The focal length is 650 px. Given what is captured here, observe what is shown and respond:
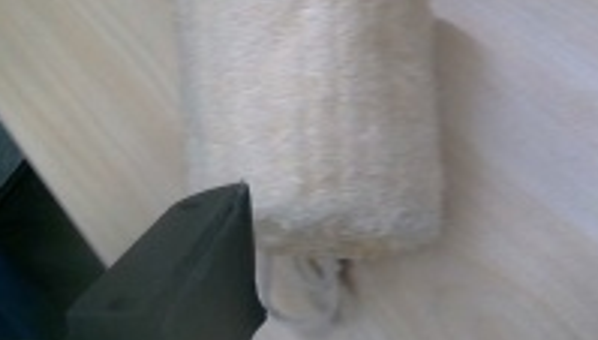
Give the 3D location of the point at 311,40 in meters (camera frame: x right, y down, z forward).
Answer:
(0.003, -0.028, 0.144)

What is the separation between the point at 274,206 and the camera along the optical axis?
0.448 ft

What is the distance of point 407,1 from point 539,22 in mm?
47

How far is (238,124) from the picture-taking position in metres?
0.14

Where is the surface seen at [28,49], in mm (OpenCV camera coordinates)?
(-107, -48, 288)

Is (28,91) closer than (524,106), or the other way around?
(524,106)

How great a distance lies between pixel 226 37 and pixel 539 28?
8.8 centimetres

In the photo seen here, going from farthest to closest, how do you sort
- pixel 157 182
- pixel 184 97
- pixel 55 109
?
pixel 55 109 > pixel 157 182 > pixel 184 97

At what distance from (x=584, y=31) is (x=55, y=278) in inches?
10.41

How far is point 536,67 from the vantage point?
0.17 m

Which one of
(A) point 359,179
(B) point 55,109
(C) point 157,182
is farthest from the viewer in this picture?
(B) point 55,109

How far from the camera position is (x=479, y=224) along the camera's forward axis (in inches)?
6.74

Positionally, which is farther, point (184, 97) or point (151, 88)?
point (151, 88)

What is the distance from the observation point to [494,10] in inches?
7.29

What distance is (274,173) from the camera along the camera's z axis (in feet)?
0.45

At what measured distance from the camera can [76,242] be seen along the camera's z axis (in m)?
0.34

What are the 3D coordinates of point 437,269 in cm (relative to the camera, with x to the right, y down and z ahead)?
(3.8, 2.7, 17.4)

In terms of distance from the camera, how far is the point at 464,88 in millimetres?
184

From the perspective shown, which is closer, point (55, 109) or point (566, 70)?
point (566, 70)

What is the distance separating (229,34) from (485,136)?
7.5 cm

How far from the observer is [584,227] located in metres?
0.16

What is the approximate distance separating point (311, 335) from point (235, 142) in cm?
7.2
